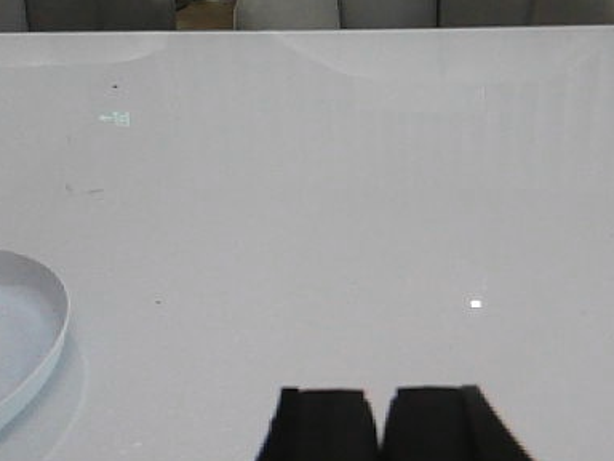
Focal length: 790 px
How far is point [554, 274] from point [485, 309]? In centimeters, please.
5.5
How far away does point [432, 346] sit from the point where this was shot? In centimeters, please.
39.4
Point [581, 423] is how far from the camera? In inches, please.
13.5
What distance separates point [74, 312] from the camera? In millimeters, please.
445
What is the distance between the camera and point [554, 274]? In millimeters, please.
443
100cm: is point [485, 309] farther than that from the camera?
No
